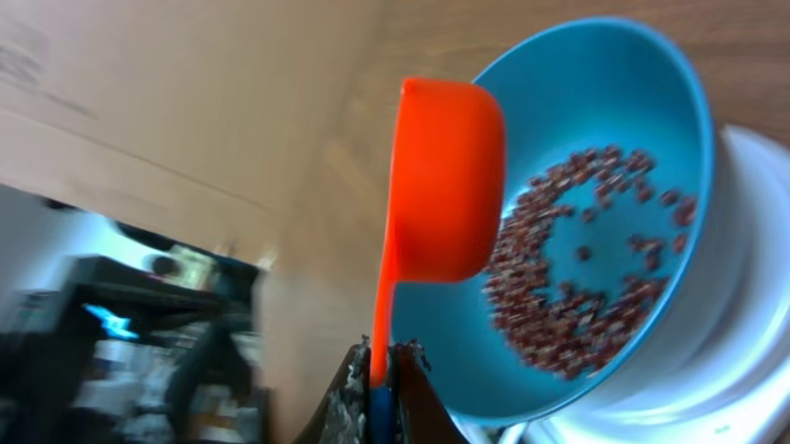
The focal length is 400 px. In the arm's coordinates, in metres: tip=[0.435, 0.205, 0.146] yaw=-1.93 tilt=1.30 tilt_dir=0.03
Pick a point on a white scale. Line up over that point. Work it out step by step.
White scale: pixel (720, 402)
Going straight down, the gripper lands at: (544, 404)
Gap right in the picture: about 0.024 m
Gap up in the picture: about 0.007 m
Picture right, in the arm's axes = (cos(yaw), sin(yaw)) = (cos(-1.93), sin(-1.93)) = (-0.352, -0.936)
Picture up, in the arm's axes = (-sin(yaw), cos(yaw)) = (0.936, -0.352)
Move = gap right * picture right + gap up * picture up = 0.024 * (-0.352, -0.936) + 0.007 * (0.936, -0.352) = (-0.002, -0.025) m
Target = tip + move = (0.435, 0.205) + (-0.002, -0.025) = (0.433, 0.180) m
Length of the move = sqrt((-0.002)^2 + (-0.025)^2) = 0.025 m
Already lined up (within 0.02 m)? 0.025 >= 0.02, so no
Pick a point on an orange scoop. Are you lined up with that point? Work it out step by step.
Orange scoop: pixel (448, 152)
Going straight down, the gripper lands at: (544, 404)
Gap right in the picture: about 0.034 m, ignoring height (the point only appears left of the landing spot because of the viewpoint)
Gap up in the picture: about 0.040 m
Picture right, in the arm's axes = (cos(yaw), sin(yaw)) = (cos(-1.93), sin(-1.93)) = (-0.352, -0.936)
Picture up, in the arm's axes = (-sin(yaw), cos(yaw)) = (0.936, -0.352)
Move = gap right * picture right + gap up * picture up = 0.034 * (-0.352, -0.936) + 0.040 * (0.936, -0.352) = (0.025, -0.046) m
Target = tip + move = (0.435, 0.205) + (0.025, -0.046) = (0.460, 0.159) m
Length of the move = sqrt(0.025^2 + (-0.046)^2) = 0.052 m
Lined up (within 0.02 m)? 0.052 >= 0.02, so no
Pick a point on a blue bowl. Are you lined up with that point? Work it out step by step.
Blue bowl: pixel (594, 86)
Going straight down, the gripper lands at: (544, 404)
Gap right in the picture: about 0.047 m
Gap up in the picture: about 0.131 m
Picture right, in the arm's axes = (cos(yaw), sin(yaw)) = (cos(-1.93), sin(-1.93)) = (-0.352, -0.936)
Picture up, in the arm's axes = (-sin(yaw), cos(yaw)) = (0.936, -0.352)
Move = gap right * picture right + gap up * picture up = 0.047 * (-0.352, -0.936) + 0.131 * (0.936, -0.352) = (0.106, -0.090) m
Target = tip + move = (0.435, 0.205) + (0.106, -0.090) = (0.541, 0.115) m
Length of the move = sqrt(0.106^2 + (-0.090)^2) = 0.139 m
Lined up (within 0.02 m)? 0.139 >= 0.02, so no
